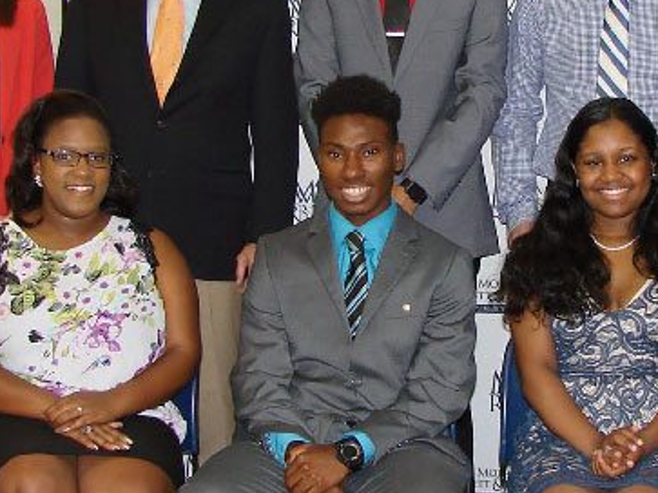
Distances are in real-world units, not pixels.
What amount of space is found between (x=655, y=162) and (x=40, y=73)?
177 centimetres

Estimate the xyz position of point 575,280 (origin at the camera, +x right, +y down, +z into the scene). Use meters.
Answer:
(0.55, 0.08, 3.27)

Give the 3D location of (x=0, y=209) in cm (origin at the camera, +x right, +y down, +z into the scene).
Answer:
(-89, -10, 407)

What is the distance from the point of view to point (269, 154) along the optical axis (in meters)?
3.96

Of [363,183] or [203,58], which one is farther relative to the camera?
[203,58]

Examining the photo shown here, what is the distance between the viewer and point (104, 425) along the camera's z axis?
10.8 ft

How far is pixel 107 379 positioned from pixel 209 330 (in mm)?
659

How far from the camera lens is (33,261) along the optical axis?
11.2 feet

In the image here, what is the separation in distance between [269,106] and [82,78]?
519mm

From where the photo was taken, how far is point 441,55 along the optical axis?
3.92 meters

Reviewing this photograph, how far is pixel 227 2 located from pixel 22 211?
903 mm

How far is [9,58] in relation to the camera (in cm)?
404

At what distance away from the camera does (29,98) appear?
4.07 metres

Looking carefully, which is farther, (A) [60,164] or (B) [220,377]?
(B) [220,377]

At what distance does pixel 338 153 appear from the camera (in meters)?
3.39

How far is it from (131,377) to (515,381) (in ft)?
2.90

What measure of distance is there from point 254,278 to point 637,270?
0.88 meters

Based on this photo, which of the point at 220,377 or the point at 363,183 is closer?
the point at 363,183

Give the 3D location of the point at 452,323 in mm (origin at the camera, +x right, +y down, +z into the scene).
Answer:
(284, 177, 3382)

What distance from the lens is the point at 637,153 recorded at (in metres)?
3.26

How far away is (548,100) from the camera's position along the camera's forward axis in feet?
13.2
